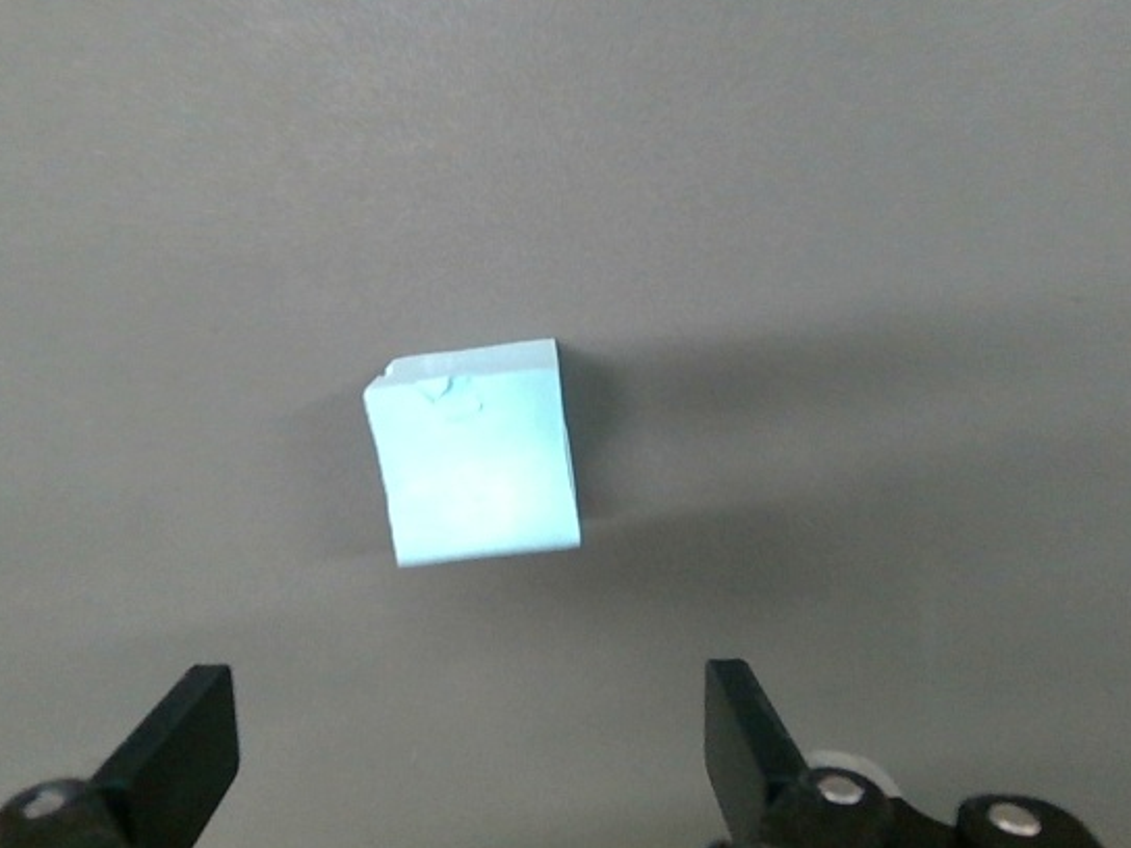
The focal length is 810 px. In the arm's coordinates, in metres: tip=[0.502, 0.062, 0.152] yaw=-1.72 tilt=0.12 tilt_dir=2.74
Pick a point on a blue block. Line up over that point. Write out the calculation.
Blue block: at (468, 431)
Spot straight below the gripper: (499, 552)
Gap right in the image ~ -0.008 m
Gap up in the image ~ 0.038 m
Image right, in the arm's axes = (cos(yaw), sin(yaw)) = (cos(-1.72), sin(-1.72)) = (-0.149, -0.989)
Image up, in the arm's axes = (-sin(yaw), cos(yaw)) = (0.989, -0.149)
Move = gap right * image right + gap up * image up = -0.008 * (-0.149, -0.989) + 0.038 * (0.989, -0.149) = (0.039, 0.002) m
Target = tip + move = (0.502, 0.062) + (0.039, 0.002) = (0.541, 0.064) m
Length of the move = sqrt(0.039**2 + 0.002**2) = 0.039 m
Lined up to begin with (within 0.02 m)? 0.039 >= 0.02, so no
